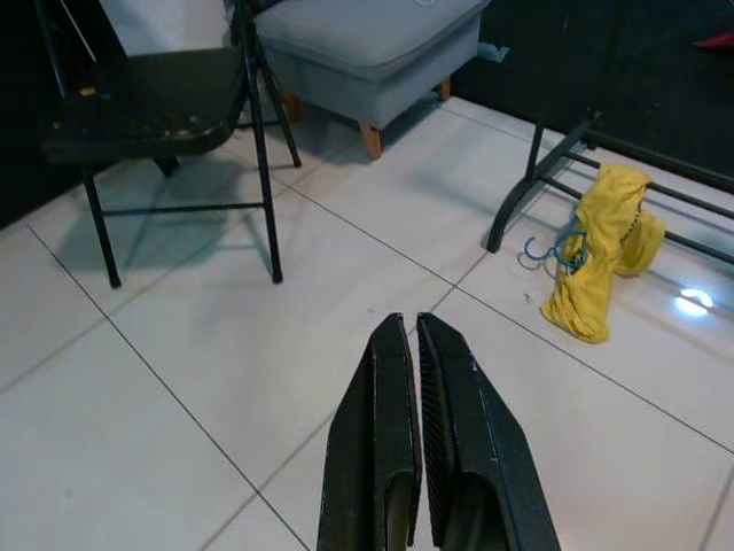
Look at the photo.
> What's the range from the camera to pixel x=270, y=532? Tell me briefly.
Close to 74.3cm.
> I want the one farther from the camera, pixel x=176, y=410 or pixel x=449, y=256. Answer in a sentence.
I'd go with pixel x=449, y=256.
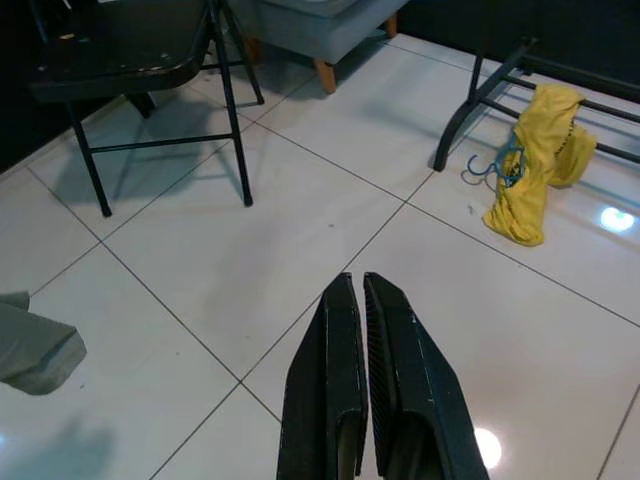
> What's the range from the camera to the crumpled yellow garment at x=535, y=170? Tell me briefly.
Close to 89.6cm.
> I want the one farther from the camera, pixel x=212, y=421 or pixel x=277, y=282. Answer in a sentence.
I'd go with pixel x=277, y=282.
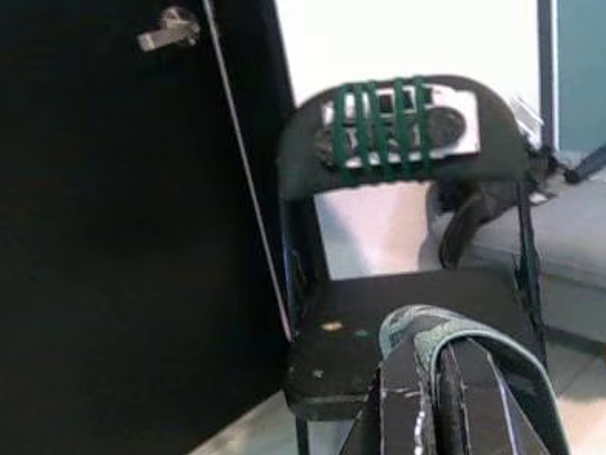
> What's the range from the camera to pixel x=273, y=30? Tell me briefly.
Close to 105.7cm.
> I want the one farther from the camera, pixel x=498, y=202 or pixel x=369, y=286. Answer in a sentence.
I'd go with pixel x=498, y=202.
